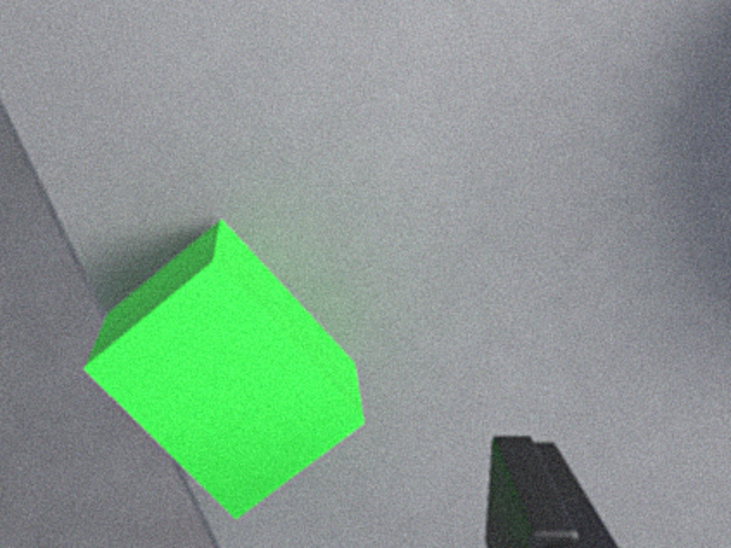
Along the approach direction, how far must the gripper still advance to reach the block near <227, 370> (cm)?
2.4
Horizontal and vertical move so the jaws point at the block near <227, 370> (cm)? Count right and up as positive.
[+0.2, +0.9]
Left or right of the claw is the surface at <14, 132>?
left
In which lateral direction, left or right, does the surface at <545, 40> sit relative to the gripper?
right
